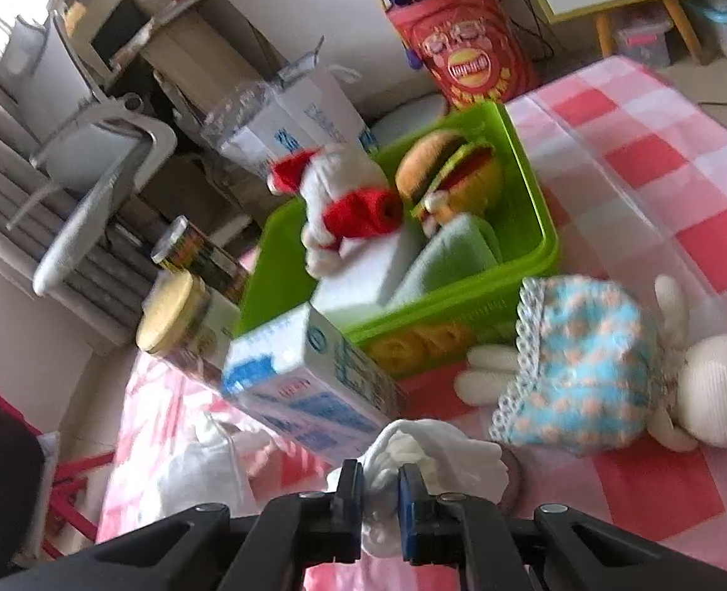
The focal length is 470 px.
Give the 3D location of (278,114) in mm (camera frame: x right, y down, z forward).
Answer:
(-213, -459, 1108)

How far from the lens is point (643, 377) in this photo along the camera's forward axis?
0.558 ft

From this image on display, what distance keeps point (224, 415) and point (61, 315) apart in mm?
1568

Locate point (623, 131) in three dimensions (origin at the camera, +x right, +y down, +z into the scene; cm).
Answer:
(21.6, -14.8, 33.8)

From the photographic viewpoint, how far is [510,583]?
5.7 cm

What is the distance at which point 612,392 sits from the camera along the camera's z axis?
17.1 centimetres

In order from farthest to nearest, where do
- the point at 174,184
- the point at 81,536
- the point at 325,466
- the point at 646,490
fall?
the point at 174,184
the point at 81,536
the point at 325,466
the point at 646,490

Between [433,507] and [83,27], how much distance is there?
2088 mm

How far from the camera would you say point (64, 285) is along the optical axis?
1.444 metres

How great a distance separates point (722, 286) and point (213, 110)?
133.5cm

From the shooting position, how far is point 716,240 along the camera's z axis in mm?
231

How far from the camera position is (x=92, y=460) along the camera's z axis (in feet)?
3.510

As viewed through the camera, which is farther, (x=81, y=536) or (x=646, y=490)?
(x=81, y=536)

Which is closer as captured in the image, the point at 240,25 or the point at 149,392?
the point at 149,392

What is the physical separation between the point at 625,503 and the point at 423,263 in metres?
0.187

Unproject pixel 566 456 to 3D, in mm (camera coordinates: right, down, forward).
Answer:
(106, 81, 216)

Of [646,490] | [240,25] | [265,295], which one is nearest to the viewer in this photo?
[646,490]

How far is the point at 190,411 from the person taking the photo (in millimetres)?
475

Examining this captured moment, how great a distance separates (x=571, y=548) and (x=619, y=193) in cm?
30.6

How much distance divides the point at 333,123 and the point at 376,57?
0.302m

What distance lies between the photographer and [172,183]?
1763 mm

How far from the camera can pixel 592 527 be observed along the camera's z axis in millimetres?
74

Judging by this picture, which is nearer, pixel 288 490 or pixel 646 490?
pixel 646 490
